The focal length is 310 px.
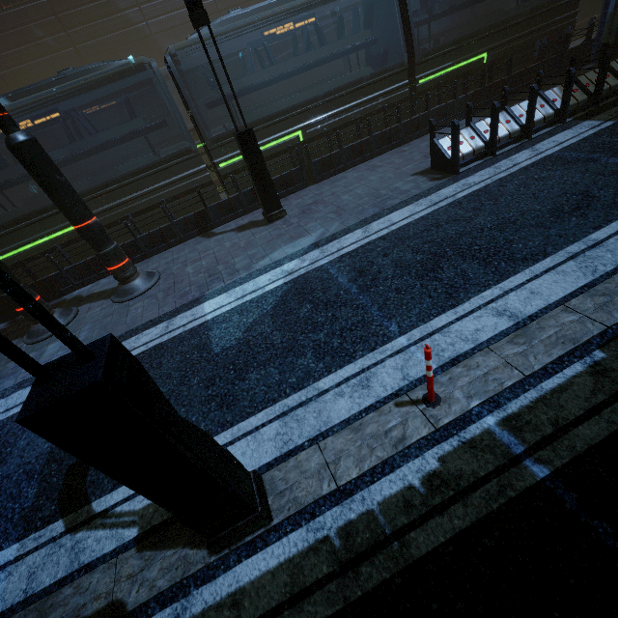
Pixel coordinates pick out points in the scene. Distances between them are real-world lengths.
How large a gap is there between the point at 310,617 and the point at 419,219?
6.86 meters

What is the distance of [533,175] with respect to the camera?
702 cm

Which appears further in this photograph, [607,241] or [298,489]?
[607,241]

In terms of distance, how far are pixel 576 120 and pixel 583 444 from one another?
989 cm

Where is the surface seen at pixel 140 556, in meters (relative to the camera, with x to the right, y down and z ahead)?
(-1.82, 2.67, 3.33)

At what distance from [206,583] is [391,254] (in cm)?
568

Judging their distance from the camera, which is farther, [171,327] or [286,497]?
[171,327]

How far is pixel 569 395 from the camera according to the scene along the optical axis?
10.9ft

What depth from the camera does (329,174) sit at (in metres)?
10.9

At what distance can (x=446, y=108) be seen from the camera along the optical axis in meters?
11.3

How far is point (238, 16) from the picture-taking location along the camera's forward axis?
9867mm

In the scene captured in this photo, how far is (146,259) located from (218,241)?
2719 mm

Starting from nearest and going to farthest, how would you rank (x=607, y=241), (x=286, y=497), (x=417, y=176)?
1. (x=286, y=497)
2. (x=607, y=241)
3. (x=417, y=176)

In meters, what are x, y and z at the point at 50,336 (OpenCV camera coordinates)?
(-6.64, 0.71, 7.94)

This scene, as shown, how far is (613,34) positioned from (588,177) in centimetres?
1010

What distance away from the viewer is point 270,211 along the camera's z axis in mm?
9227

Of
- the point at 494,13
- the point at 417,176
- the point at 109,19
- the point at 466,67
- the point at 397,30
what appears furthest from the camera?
the point at 109,19

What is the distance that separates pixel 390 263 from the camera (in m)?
6.07

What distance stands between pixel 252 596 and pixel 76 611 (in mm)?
1895

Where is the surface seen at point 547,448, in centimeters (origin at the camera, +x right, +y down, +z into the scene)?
(232, 136, 302)

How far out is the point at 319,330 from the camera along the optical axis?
5.21 metres

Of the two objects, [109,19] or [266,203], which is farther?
[109,19]

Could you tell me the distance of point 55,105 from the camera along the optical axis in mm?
14117
